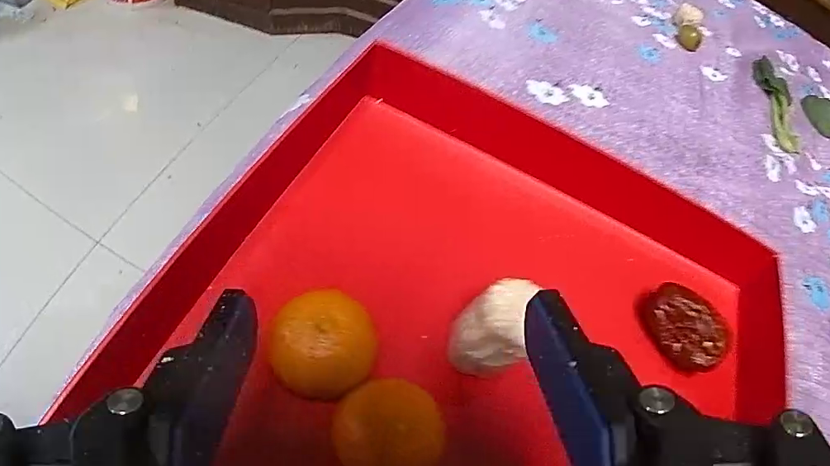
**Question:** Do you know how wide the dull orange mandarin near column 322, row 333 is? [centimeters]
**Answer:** The width of the dull orange mandarin near column 322, row 333 is 3.2 cm.

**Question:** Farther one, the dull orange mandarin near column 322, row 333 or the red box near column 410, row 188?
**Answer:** Depth comparison of the dull orange mandarin near column 322, row 333 and the red box near column 410, row 188: the farther is the red box.

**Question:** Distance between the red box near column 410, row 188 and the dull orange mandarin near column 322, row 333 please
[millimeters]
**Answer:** A straight line from the red box near column 410, row 188 to the dull orange mandarin near column 322, row 333 would be 92 mm long.

